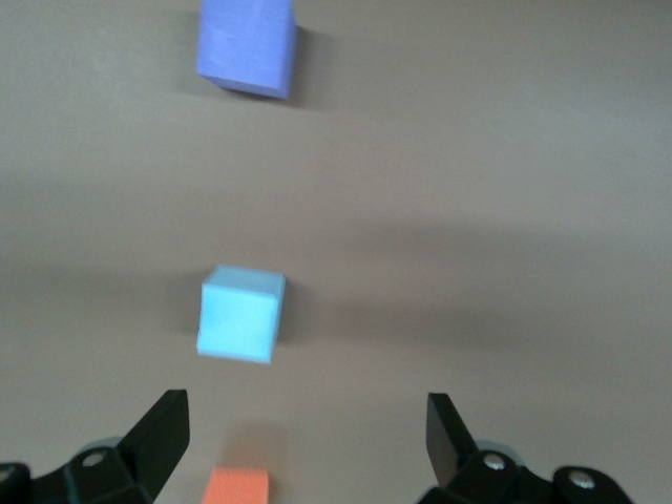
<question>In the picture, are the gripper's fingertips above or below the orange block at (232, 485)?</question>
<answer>Above.</answer>
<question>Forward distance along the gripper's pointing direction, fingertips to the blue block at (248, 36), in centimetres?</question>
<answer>Approx. 13.9 centimetres.</answer>
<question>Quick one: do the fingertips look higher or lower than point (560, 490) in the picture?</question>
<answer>Higher.</answer>
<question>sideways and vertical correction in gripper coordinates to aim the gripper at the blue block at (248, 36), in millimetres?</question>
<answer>50 millimetres left; 195 millimetres up.</answer>
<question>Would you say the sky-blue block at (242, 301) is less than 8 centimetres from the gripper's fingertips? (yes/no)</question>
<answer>No.</answer>
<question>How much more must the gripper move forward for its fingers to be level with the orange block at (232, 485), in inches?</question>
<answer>Approx. 9.5 inches.</answer>
